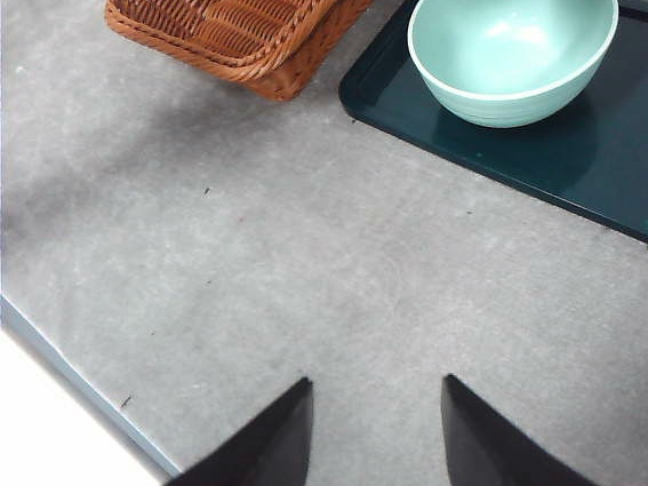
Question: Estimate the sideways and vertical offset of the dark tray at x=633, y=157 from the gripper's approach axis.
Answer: right 0.154 m, up 0.023 m

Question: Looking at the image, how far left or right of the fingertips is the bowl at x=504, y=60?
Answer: right 0.090 m

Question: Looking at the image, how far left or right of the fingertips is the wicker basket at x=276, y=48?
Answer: left 0.066 m

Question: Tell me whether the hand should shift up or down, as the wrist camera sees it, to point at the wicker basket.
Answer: up

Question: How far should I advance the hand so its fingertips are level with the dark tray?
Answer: roughly 0.208 m

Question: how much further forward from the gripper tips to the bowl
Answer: roughly 0.283 m

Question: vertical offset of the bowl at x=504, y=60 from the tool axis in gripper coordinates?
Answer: up 0.078 m

